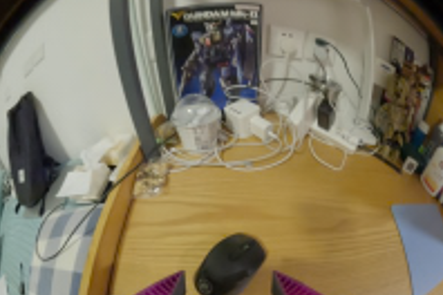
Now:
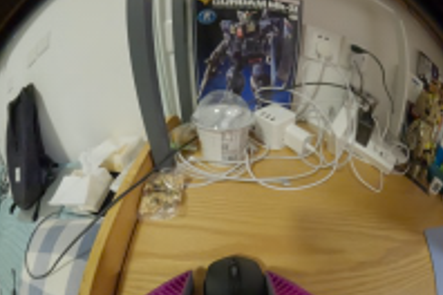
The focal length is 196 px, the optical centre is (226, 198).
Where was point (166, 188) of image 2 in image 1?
[153, 174]
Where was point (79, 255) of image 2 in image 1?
[86, 233]
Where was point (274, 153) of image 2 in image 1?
[241, 140]
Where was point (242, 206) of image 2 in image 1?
[212, 184]
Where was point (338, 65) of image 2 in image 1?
[303, 59]
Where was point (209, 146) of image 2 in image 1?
[185, 139]
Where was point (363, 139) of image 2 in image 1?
[324, 124]
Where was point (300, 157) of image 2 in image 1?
[264, 143]
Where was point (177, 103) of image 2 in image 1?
[162, 104]
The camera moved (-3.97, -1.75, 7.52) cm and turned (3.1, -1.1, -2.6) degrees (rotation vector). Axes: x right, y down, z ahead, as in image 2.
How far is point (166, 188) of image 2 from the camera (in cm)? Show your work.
Match in image 1: (153, 174)
Lens distortion: small
Without the rotation = (153, 174) rotated by (-3.1, 1.1, 2.6) degrees = (159, 182)
Parallax in x = 159 - 166 = -7 px, too small to triangulate
Depth ≈ 27.0 cm
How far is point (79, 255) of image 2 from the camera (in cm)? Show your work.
Match in image 1: (86, 233)
Lens distortion: too large to triangulate
Depth ≈ 23.2 cm
